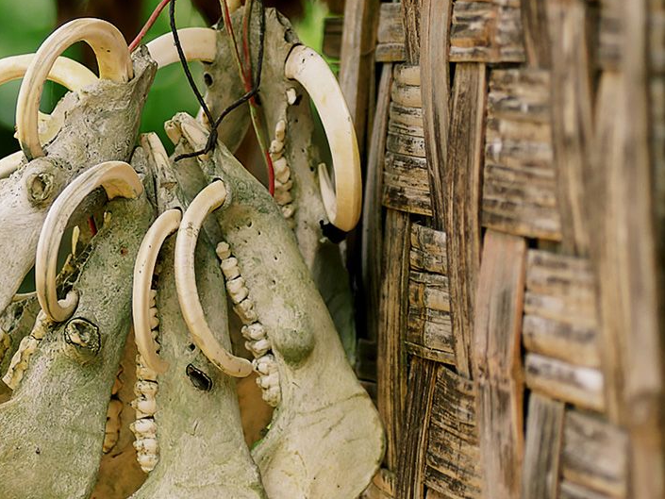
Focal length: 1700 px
the weathered bone at (180,494) camera range (m) ... 0.847
Euclidean distance the curved tusk at (190,280) to the pair of tusks at (319,95) (m) ... 0.134
the pair of tusks at (319,95) depth (from camera) (m) ... 0.902
point (593,340) range from camera (m) ... 0.722
3D distance between point (593,340) and the weathered bone at (180,494) (m) ... 0.227
distance between point (461,43) and point (394,392) (m) ... 0.199
